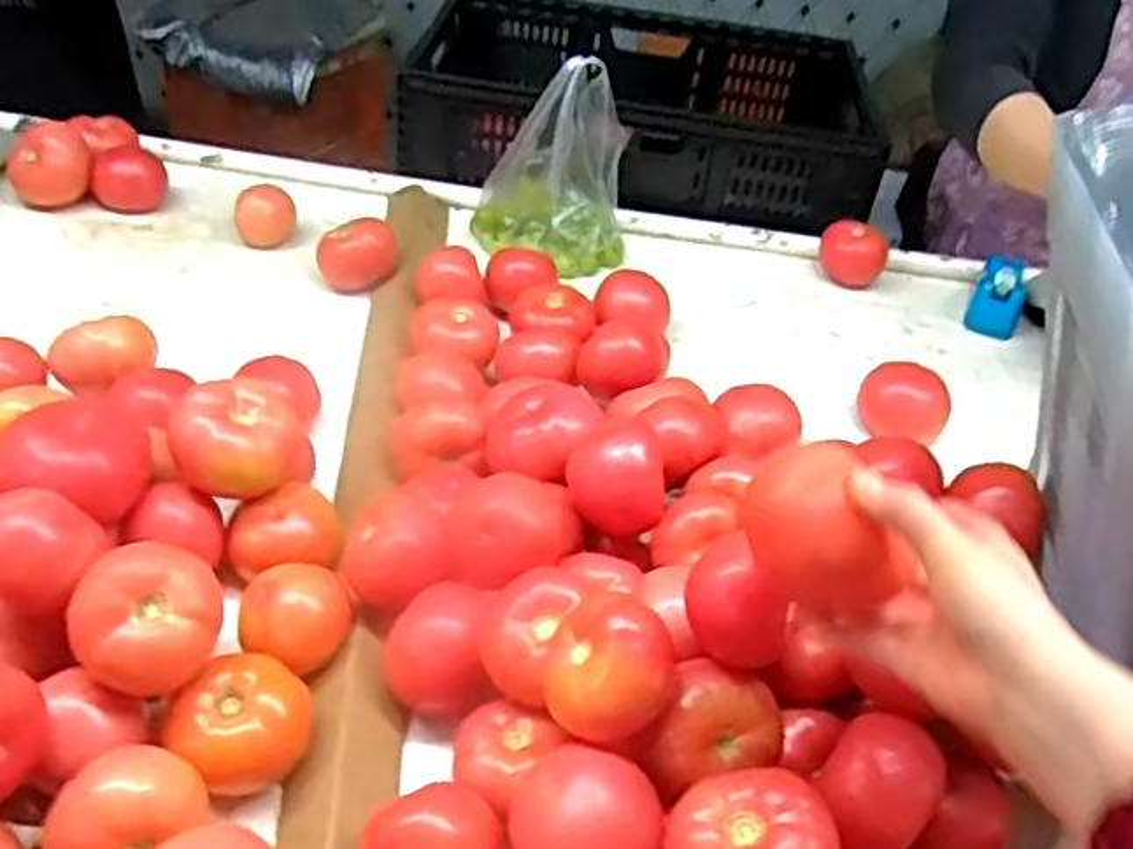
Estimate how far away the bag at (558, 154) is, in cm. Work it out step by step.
Endpoints: (569, 58), (568, 279)
Physical span ≈ 25.4 cm
Apparent span = sqrt((569 - 568)^2 + (279 - 58)^2) = 221 px
Focal length ≈ 1010 px
Distance from the camera = focal length * physical span / apparent span = 1010 * 25.4 / 221 = 116.1 cm
